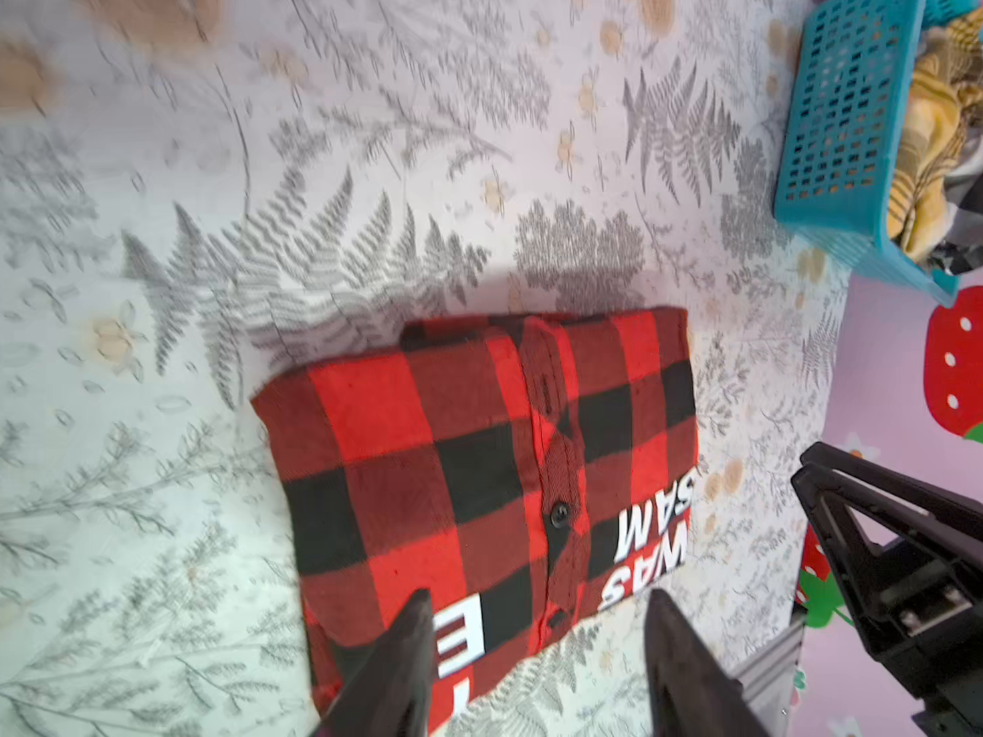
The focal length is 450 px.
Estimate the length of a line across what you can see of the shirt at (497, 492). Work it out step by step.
Actual size ≈ 18.4 cm
Opposite edges: (461, 317), (531, 654)
Size in the image = √((531 - 461)² + (654 - 317)²) = 344 px
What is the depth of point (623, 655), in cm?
39.6
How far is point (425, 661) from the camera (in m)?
0.084
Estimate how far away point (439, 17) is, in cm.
22.1
